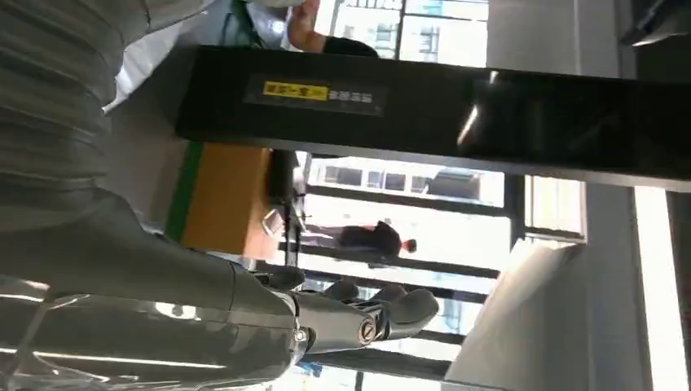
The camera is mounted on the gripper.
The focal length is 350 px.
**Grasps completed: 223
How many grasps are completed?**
223 grasps have been completed.

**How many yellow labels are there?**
There is one yellow label.

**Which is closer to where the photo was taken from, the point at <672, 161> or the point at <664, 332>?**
That's the point at <672, 161>.

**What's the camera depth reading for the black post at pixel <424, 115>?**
Looks like 0.50m.

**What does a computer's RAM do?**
RAM temporarily holds the data and programs a computer is currently using.

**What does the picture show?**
A grey robot hand and arm reach across a tilted view of a room with large bright windows, a long black bar with a yellow label, and a person in dark clothes in the background.

